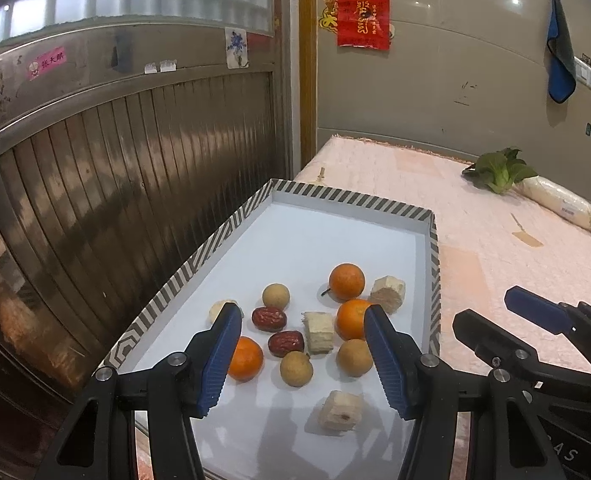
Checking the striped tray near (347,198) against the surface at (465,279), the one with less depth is the surface at (465,279).
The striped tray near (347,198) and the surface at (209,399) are 11.9 inches apart.
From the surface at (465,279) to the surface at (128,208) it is 16.4 inches.
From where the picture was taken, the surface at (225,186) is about 19.6 inches away.
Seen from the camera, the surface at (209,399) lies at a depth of 2.7 inches.
